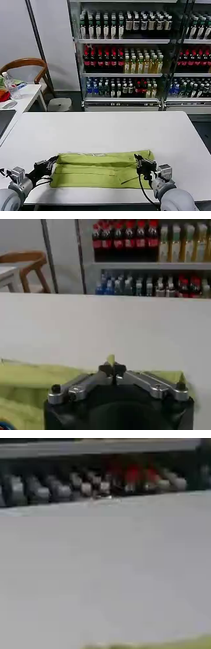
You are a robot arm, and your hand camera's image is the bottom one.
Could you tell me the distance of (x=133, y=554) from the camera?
472 mm

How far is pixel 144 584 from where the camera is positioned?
0.41 meters

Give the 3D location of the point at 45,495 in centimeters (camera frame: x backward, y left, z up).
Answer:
(-136.0, 19.3, 15.1)

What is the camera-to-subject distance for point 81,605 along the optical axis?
14.54 inches

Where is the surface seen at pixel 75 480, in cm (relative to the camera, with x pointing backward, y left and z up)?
(-146.4, 10.6, 20.8)

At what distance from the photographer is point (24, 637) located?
1.054ft

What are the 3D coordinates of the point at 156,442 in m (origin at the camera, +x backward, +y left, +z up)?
(-1.434, -0.157, 0.320)

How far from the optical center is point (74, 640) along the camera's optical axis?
323mm

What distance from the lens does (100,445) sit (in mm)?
1351

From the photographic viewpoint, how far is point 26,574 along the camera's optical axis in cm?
41.1

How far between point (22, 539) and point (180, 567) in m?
0.18

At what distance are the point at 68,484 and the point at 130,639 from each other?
117.2 centimetres

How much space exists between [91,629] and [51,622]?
0.107ft

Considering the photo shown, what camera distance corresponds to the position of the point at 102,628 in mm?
341

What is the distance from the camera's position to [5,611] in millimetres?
352
